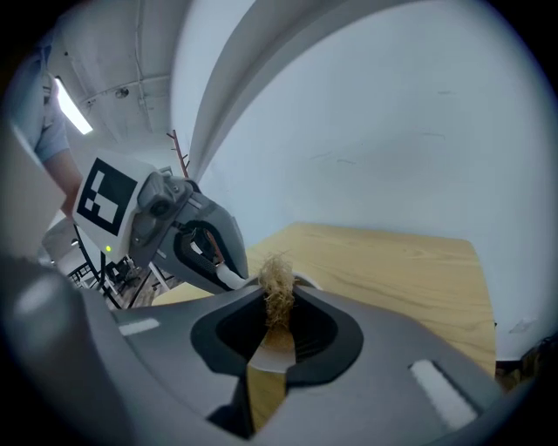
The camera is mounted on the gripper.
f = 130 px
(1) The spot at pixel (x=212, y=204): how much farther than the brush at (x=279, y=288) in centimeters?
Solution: 5.8 centimeters
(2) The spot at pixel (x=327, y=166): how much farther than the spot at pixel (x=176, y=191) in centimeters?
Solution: 25.1 centimeters
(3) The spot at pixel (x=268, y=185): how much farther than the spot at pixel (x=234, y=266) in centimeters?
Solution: 48.3 centimeters
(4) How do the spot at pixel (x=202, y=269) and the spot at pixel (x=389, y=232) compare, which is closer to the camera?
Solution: the spot at pixel (x=202, y=269)
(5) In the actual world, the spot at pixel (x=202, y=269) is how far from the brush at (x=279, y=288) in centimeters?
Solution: 10.9 centimeters
